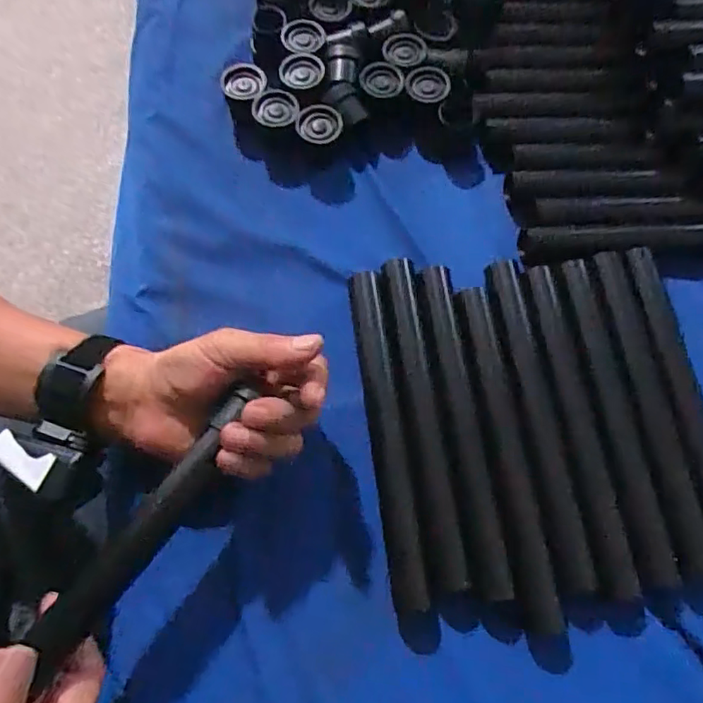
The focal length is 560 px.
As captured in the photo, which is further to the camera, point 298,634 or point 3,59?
point 3,59

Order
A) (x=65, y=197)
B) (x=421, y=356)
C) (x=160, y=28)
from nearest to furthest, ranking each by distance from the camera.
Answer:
(x=421, y=356) < (x=160, y=28) < (x=65, y=197)

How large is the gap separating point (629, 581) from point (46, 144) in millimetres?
1406

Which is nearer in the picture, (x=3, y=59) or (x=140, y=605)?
(x=140, y=605)

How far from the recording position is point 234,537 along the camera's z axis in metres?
0.353

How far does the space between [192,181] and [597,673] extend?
17.34 inches

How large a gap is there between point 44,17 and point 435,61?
1370 mm

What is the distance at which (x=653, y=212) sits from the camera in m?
0.444

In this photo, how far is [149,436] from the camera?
1.098ft

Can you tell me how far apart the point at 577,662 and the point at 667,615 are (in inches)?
2.42

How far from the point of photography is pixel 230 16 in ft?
1.620

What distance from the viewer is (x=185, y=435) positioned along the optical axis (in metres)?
0.329

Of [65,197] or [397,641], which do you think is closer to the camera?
[397,641]

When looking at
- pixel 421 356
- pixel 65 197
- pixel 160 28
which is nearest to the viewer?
pixel 421 356

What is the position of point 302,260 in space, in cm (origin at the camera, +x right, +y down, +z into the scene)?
(-3.7, -6.9, 42.8)

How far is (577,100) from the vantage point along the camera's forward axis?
1.564ft

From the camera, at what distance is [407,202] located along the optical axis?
1.459 feet

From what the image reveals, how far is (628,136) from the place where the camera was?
0.463 m

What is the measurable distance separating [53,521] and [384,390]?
0.916ft

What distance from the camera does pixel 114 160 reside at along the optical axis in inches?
48.93

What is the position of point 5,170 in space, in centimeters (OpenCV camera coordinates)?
(-77.8, -40.8, 126.0)

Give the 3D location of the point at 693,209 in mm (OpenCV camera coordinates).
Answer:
(265, -110, 443)

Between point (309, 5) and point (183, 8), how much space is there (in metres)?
0.124
